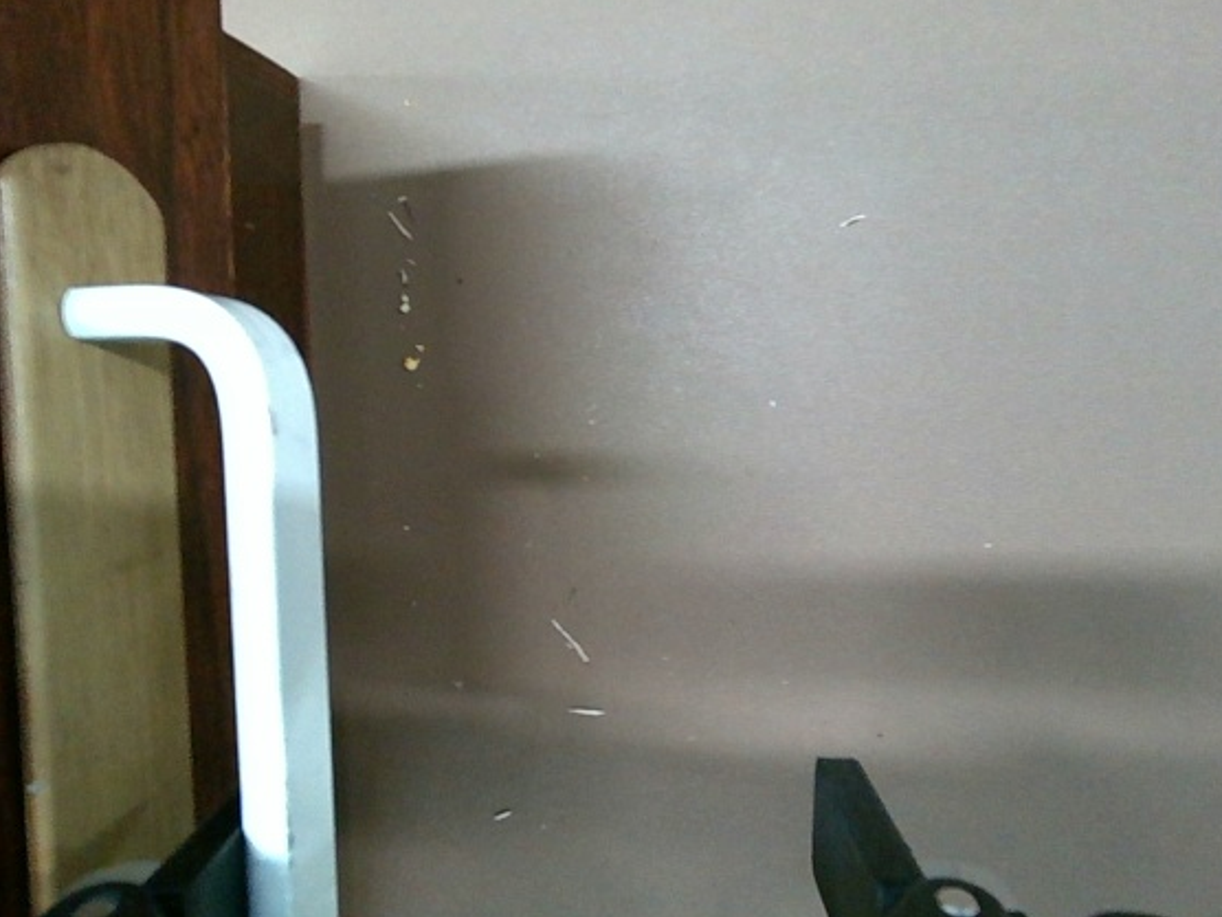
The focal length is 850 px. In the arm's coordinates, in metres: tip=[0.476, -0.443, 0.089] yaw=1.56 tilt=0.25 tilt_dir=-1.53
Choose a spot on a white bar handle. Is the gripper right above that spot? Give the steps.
White bar handle: pixel (249, 357)
Going straight down, the gripper lands at: (667, 628)
Gap right in the image ≈ -0.031 m
Gap up in the image ≈ 0.082 m
Image right, in the arm's axes = (cos(yaw), sin(yaw)) = (cos(1.56), sin(1.56)) = (0.011, 1.000)
Image up, in the arm's axes = (-sin(yaw), cos(yaw)) = (-1.000, 0.011)
Move = gap right × image right + gap up × image up = -0.031 × (0.011, 1.000) + 0.082 × (-1.000, 0.011) = (-0.082, -0.030) m
Target = tip + move = (0.476, -0.443) + (-0.082, -0.030) = (0.394, -0.473) m
Distance to move = √((-0.082)² + (-0.030)²) = 0.087 m
Lined up (within 0.02 m)? 0.087 ≥ 0.02, so no
